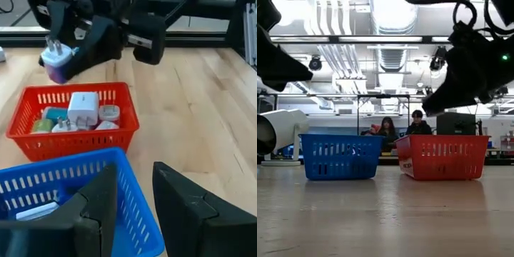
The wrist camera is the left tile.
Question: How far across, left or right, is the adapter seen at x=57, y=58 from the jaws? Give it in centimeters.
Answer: 7.3 centimeters left

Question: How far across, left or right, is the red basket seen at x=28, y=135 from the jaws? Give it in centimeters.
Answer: 11.0 centimeters left

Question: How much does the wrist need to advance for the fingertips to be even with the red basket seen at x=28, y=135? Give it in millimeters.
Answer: 149 millimeters

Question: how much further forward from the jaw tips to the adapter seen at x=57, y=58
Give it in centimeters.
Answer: 16.3 centimeters

